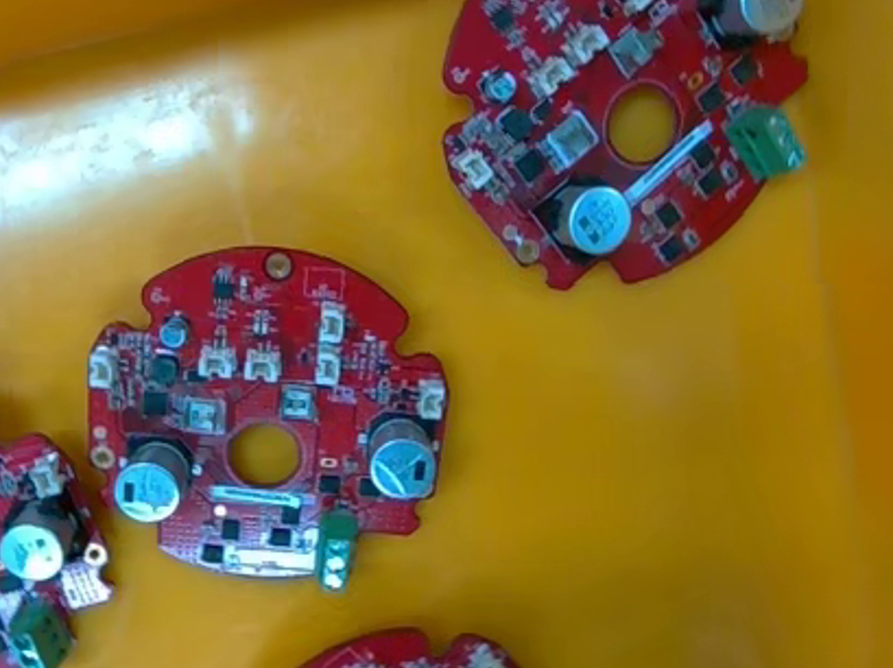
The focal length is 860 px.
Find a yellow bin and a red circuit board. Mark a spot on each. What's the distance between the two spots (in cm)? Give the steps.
Yellow bin: at (88, 18), depth ≈ 19.6 cm
Red circuit board: at (566, 42), depth ≈ 20.3 cm
Difference in the image plane ≈ 11.1 cm
Depth difference = 20.3 − 19.6 = 0.7 cm
Distance = √(difference in the image plane² + depth difference²) = √(11.1² + 0.7²) = 11.1 cm
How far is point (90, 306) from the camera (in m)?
0.220
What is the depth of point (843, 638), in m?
0.252
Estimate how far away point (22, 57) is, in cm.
20.7
